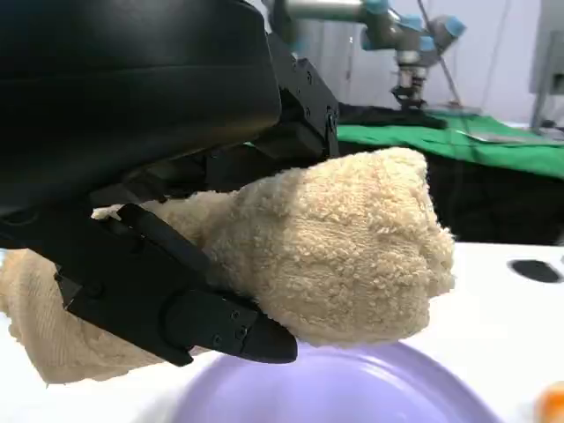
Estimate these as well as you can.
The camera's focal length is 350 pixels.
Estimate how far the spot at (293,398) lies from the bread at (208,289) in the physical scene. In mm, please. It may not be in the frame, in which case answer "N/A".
N/A
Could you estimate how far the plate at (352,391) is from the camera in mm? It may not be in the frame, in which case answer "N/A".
254
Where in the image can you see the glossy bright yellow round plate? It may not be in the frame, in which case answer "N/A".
N/A
